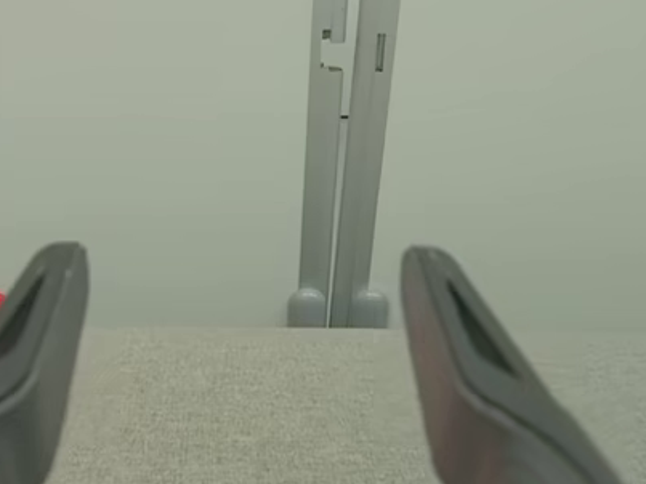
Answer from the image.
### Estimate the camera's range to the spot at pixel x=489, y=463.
8.2 centimetres

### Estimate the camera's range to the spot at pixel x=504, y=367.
9.0 centimetres

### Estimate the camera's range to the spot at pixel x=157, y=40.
71.4 centimetres

